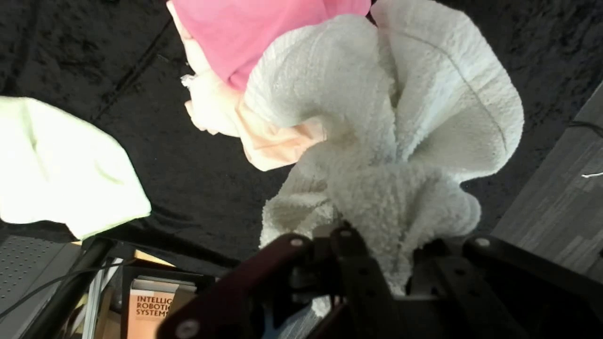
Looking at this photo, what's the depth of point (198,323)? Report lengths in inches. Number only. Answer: 3.3
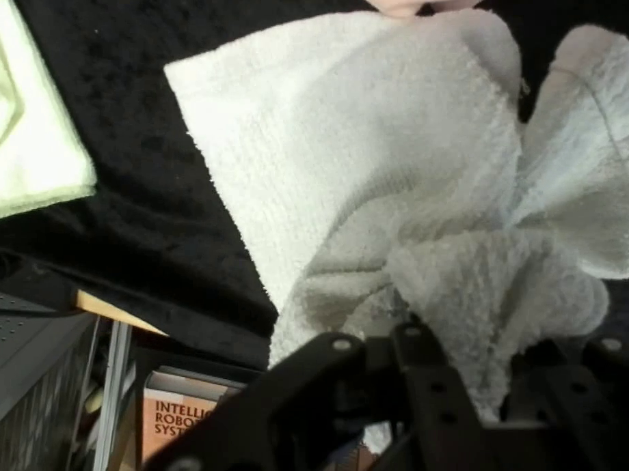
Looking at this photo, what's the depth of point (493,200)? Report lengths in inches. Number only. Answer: 5.9
